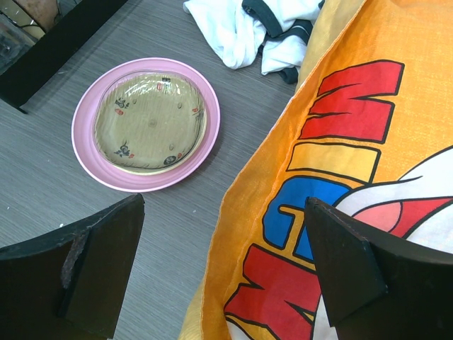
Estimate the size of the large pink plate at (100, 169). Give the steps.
Actual size ≈ 19.6 cm
Edges: (77, 159), (213, 91)
Apparent size = √((213 − 77)² + (159 − 91)²) = 152 px
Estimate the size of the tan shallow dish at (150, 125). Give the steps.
Actual size ≈ 15.1 cm
Edges: (95, 119), (205, 128)
Apparent size = √((205 − 95)² + (128 − 119)²) = 110 px
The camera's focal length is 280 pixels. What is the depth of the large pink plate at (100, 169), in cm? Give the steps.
Distance from the camera = focal length × actual size / apparent size = 280 × 19.6 / 152 = 36.1 cm
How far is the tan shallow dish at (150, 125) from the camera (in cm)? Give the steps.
Distance from the camera = focal length × actual size / apparent size = 280 × 15.1 / 110 = 38.4 cm
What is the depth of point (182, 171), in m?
0.348
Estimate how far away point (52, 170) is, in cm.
37.9
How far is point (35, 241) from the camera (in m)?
0.082
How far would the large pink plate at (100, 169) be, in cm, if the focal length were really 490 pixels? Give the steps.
Distance from the camera = focal length × actual size / apparent size = 490 × 19.6 / 152 = 63.2 cm
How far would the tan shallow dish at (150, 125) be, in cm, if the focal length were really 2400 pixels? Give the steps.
Distance from the camera = focal length × actual size / apparent size = 2400 × 15.1 / 110 = 329.5 cm
